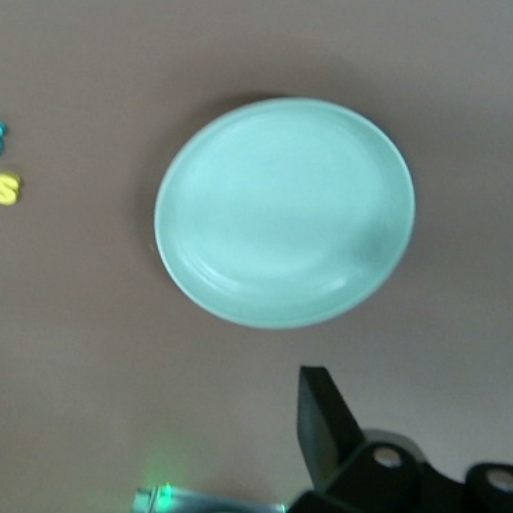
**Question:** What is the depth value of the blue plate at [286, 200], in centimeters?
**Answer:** roughly 42.6 cm

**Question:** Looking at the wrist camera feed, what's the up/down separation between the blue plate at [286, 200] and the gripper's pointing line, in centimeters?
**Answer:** up: 1.5 cm

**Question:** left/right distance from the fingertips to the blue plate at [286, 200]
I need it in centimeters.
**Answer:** right: 9.7 cm

